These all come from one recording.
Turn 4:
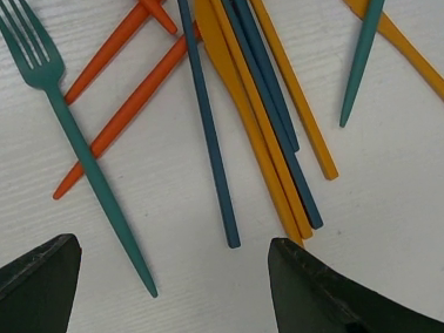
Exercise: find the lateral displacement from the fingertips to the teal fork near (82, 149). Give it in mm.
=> Approximately 53 mm left.
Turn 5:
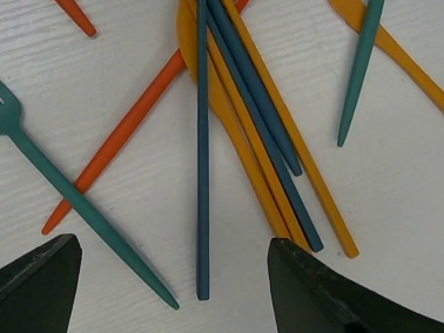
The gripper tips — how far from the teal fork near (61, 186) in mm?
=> Roughly 109 mm.
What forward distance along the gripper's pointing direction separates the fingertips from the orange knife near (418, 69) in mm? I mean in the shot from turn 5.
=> Around 138 mm forward.
